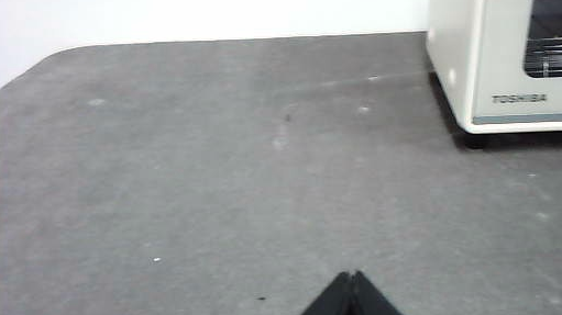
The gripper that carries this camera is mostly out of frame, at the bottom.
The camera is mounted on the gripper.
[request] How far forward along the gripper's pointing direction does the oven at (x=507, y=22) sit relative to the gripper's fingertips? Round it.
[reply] Around 10 inches
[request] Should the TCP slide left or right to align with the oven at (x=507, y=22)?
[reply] Right
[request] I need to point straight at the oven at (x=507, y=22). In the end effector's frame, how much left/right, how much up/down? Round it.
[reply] Right: 4 inches, then up: 2 inches
